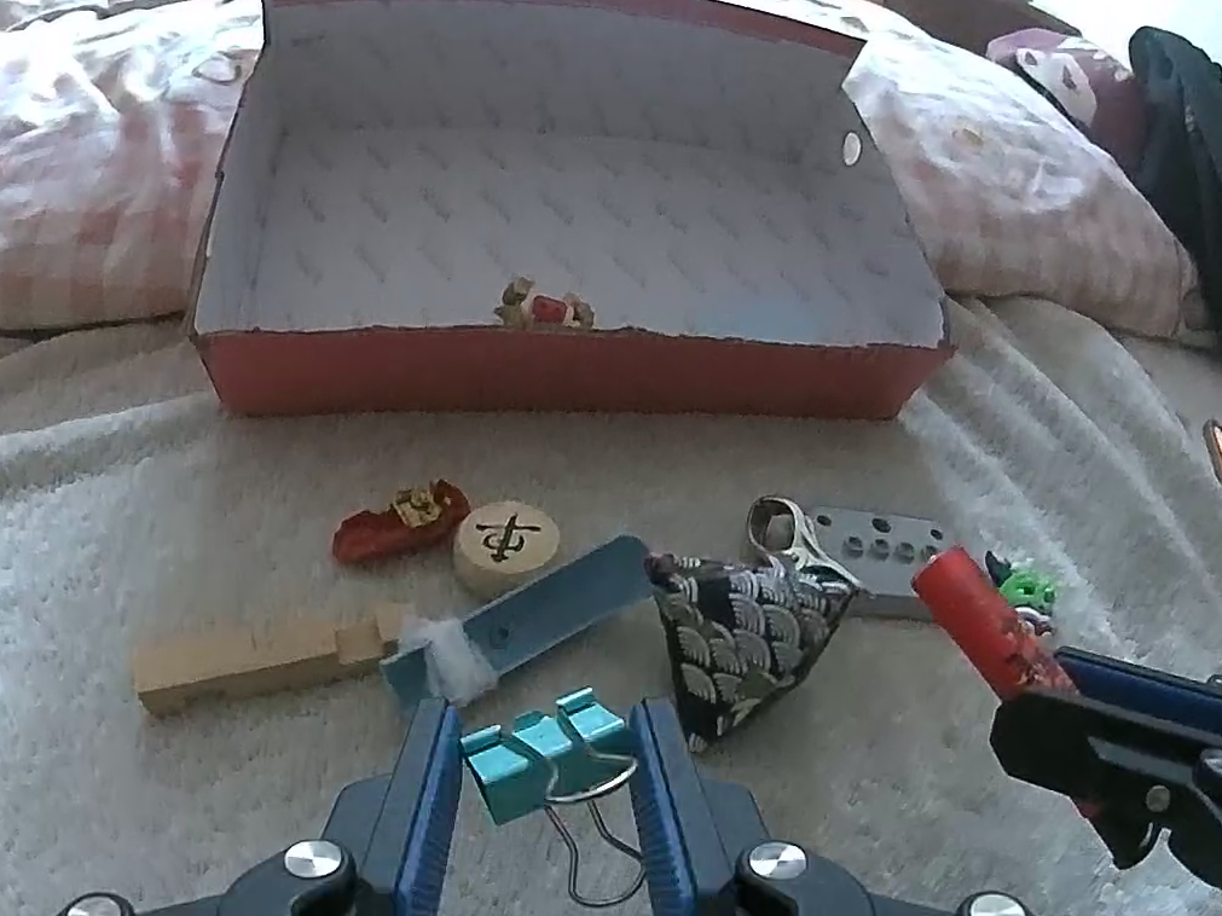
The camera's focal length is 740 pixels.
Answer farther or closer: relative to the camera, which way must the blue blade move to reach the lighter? Closer.
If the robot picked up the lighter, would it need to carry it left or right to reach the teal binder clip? Left.
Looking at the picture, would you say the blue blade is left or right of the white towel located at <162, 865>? Right.
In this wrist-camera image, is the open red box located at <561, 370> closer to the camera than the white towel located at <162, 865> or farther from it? Farther.
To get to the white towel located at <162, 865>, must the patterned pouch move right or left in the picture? Left.
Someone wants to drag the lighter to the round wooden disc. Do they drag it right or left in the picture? Left.
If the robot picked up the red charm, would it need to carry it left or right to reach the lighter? Right.
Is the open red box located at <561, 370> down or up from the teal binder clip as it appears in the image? Up.
